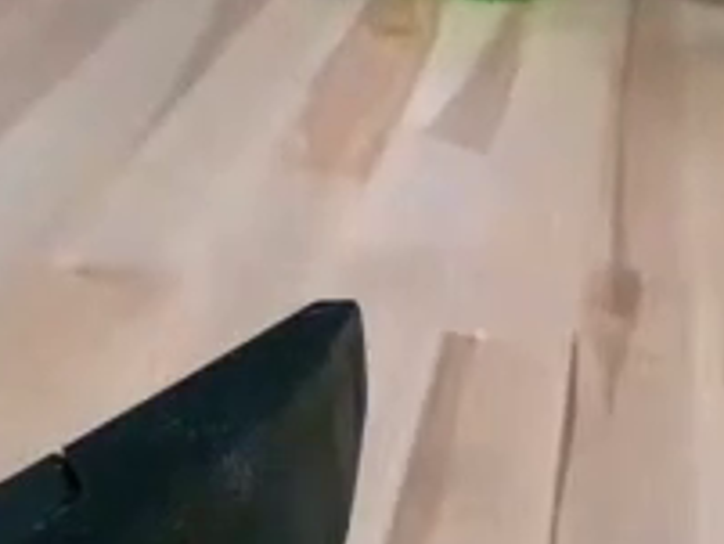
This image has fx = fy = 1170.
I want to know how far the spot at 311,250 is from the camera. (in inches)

17.0 in

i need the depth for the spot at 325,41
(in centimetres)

57.3 cm

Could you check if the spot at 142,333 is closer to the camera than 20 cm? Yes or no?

No

